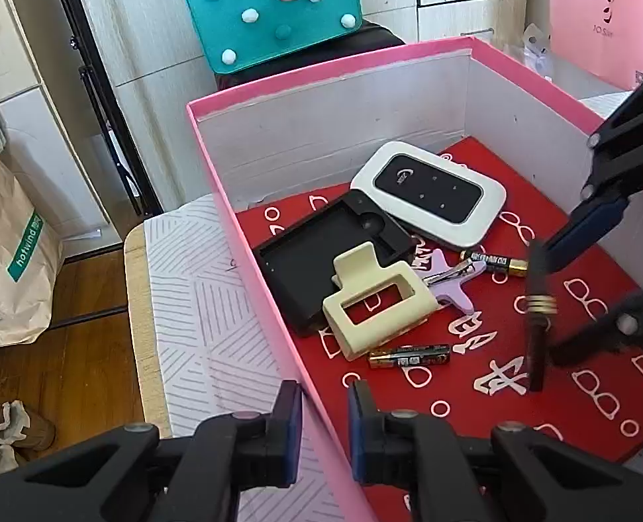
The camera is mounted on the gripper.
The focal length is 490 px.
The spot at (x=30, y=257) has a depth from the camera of 925 mm.
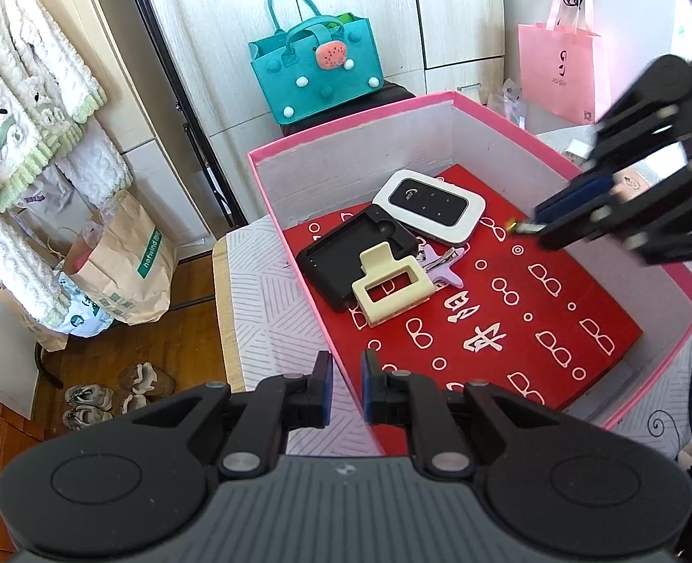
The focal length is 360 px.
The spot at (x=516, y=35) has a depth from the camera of 900 mm.
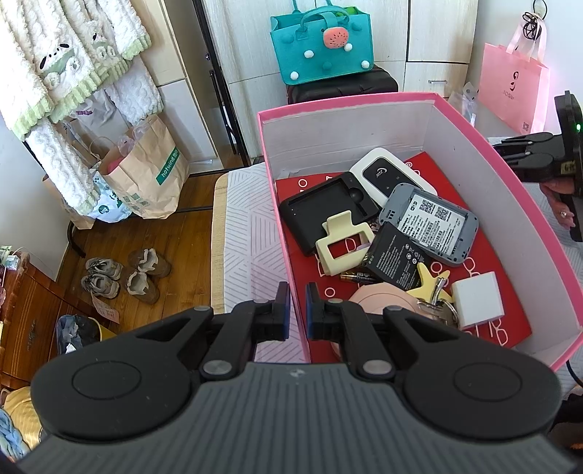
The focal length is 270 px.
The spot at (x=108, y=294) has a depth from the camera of 964 mm.
